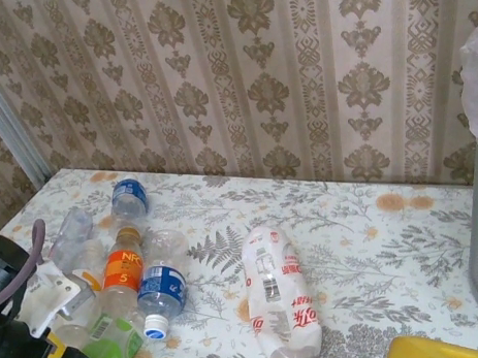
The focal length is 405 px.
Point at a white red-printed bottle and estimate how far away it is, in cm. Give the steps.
Pixel: (282, 305)
Edges: (252, 326), (314, 305)
Apparent size = √((314 − 252)² + (326 − 305)²) = 65 px
True size ≈ 8.0 cm
Distance = focal length × true size / apparent size = 405 × 8.0 / 65 = 49.8 cm
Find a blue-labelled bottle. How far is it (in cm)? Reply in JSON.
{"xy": [160, 291], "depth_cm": 54.4}
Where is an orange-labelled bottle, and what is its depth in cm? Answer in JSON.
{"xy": [124, 269], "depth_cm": 59.7}
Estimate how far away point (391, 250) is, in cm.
54.3
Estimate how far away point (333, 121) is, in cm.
62.9
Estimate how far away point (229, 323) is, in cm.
53.9
